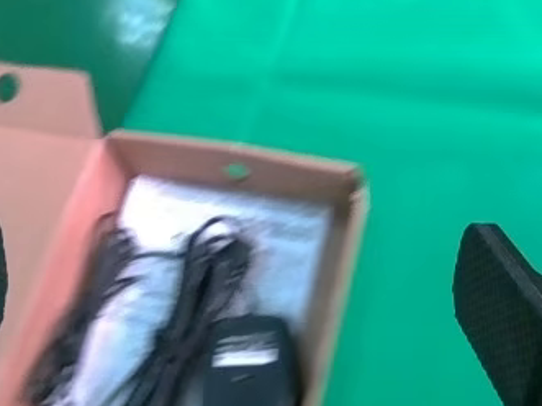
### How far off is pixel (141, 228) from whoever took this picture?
approximately 48.8 cm

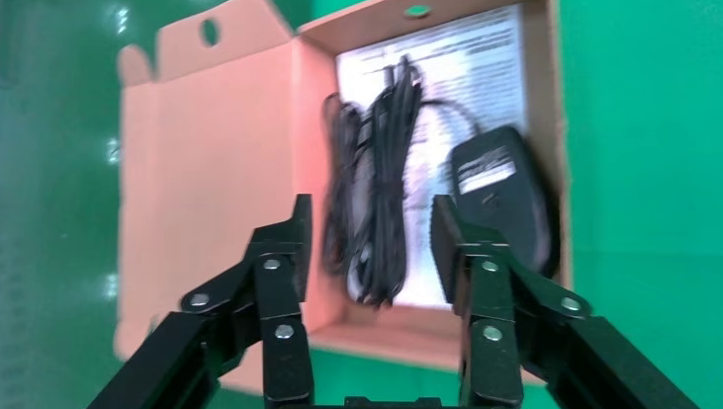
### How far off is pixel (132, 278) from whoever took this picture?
approximately 45.2 cm

